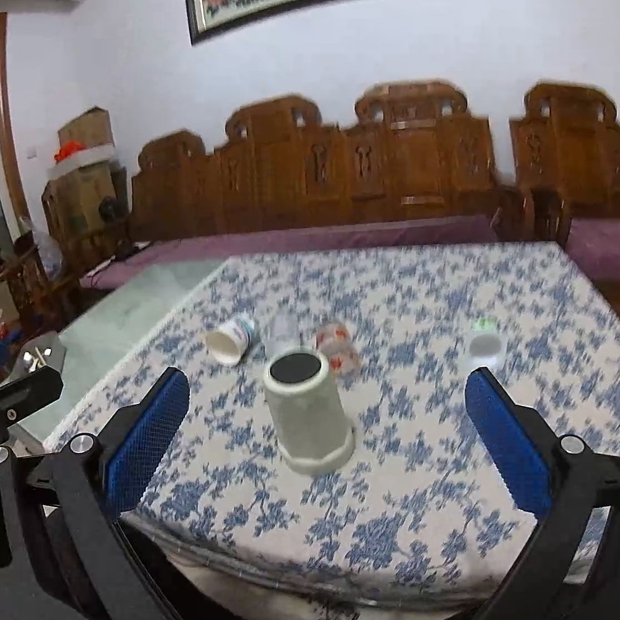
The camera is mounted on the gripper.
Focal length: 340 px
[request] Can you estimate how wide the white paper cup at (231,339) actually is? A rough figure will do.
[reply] ~7 centimetres.
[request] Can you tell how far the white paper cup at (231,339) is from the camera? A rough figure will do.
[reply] ~55 centimetres.
